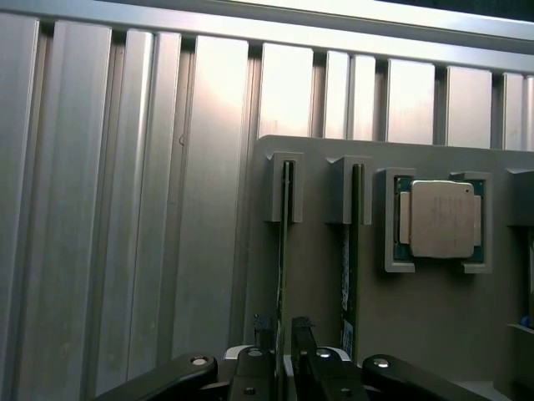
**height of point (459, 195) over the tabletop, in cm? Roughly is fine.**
approx. 2 centimeters

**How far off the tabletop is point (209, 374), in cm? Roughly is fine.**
approx. 10 centimeters

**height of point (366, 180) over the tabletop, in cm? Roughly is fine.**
approx. 3 centimeters

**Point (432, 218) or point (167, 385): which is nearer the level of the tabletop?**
point (432, 218)

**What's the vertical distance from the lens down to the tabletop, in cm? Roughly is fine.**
approx. 19 centimeters

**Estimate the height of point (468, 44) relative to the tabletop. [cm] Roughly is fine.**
approx. 0 centimeters

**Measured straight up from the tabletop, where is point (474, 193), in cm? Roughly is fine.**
approx. 2 centimeters

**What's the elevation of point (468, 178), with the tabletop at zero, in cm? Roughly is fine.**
approx. 2 centimeters

